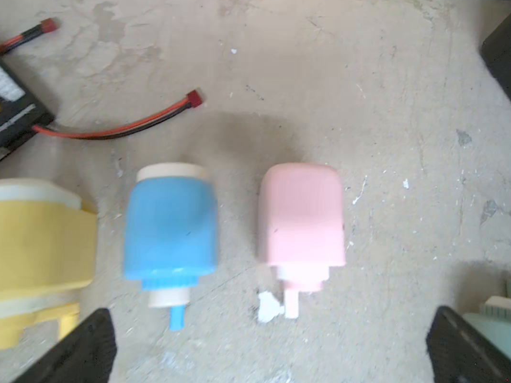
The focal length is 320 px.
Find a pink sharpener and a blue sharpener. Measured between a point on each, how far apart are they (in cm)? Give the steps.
Pink sharpener: at (301, 227), depth ≈ 20.6 cm
Blue sharpener: at (170, 232), depth ≈ 18.9 cm
Difference in the image plane ≈ 7.8 cm
Depth difference = 20.6 - 18.9 = 1.7 cm
Distance = √(difference in the image plane² + depth difference²) = √(7.8² + 1.7²) = 8.0 cm
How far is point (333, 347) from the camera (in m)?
0.258
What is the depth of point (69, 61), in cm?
30.5
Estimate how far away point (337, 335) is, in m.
0.261
